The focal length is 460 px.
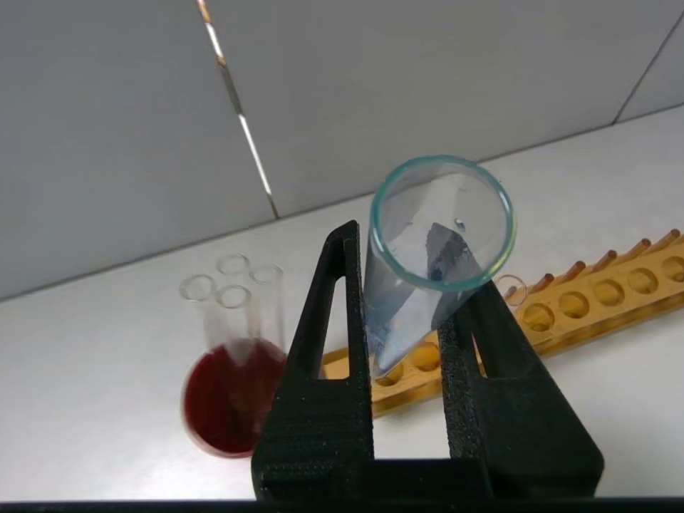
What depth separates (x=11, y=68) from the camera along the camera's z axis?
28.2cm

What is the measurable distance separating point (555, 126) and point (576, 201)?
8.8 cm

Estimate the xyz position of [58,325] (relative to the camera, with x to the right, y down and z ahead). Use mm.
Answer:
(-284, 69, 470)

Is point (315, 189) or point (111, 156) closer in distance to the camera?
point (111, 156)

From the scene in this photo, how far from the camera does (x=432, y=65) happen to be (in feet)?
1.22

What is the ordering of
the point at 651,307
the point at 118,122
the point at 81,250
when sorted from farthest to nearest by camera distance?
the point at 81,250 > the point at 651,307 > the point at 118,122

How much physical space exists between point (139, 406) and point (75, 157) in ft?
0.73

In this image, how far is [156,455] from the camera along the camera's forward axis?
0.40 meters

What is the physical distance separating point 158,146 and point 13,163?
10.1 centimetres

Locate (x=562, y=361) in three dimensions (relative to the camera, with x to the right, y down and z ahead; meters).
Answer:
(0.199, 0.095, 0.407)

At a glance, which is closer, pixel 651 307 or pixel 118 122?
pixel 118 122

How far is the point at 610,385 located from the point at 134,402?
1.394 feet

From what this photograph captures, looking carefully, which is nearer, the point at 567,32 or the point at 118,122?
the point at 118,122

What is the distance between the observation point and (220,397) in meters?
0.36

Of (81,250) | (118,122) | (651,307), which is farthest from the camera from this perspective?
(81,250)

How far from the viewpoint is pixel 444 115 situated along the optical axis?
43.0 centimetres

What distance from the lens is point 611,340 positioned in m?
0.41

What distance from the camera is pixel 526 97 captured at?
43.8cm

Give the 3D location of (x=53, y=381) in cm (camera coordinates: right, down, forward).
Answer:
(-27.2, 11.8, 44.0)

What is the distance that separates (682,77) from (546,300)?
0.35 metres

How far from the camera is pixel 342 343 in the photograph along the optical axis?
429 mm

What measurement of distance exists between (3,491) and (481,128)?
1.783 ft

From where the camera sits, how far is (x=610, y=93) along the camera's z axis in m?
0.47
